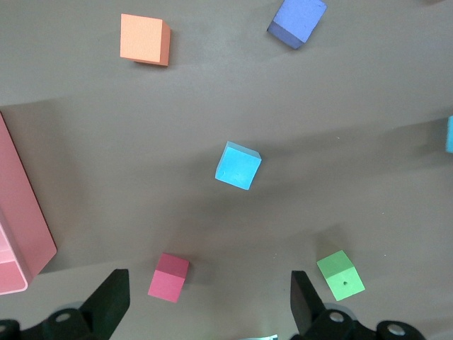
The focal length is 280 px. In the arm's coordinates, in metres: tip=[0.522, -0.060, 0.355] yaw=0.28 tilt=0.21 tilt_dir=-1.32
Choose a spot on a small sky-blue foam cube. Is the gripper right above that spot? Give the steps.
Small sky-blue foam cube: at (239, 162)
Going straight down, the gripper lands at: (223, 157)
Offset right in the image ≈ 0.027 m
Offset up in the image ≈ -0.010 m
Image right, in the arm's axes = (cos(yaw), sin(yaw)) = (cos(0.28), sin(0.28)) = (0.961, 0.276)
Image up, in the arm's axes = (-sin(yaw), cos(yaw)) = (-0.276, 0.961)
Move = offset right * image right + offset up * image up = 0.027 * (0.961, 0.276) + (-0.010) * (-0.276, 0.961) = (0.029, -0.002) m
Goal = tip + move = (0.522, -0.060) + (0.029, -0.002) = (0.551, -0.062) m
Distance to move = sqrt(0.029^2 + (-0.002)^2) = 0.029 m
Lined up (within 0.02 m)? 0.029 >= 0.02, so no
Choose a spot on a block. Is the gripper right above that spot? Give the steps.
Block: at (145, 35)
Going straight down, the gripper lands at: (223, 157)
Offset right in the image ≈ -0.111 m
Offset up in the image ≈ 0.186 m
Image right, in the arm's axes = (cos(yaw), sin(yaw)) = (cos(0.28), sin(0.28)) = (0.961, 0.276)
Image up, in the arm's axes = (-sin(yaw), cos(yaw)) = (-0.276, 0.961)
Move = offset right * image right + offset up * image up = -0.111 * (0.961, 0.276) + 0.186 * (-0.276, 0.961) = (-0.158, 0.148) m
Goal = tip + move = (0.522, -0.060) + (-0.158, 0.148) = (0.364, 0.088) m
Distance to move = sqrt((-0.158)^2 + 0.148^2) = 0.216 m
Lined up (within 0.02 m)? 0.216 >= 0.02, so no
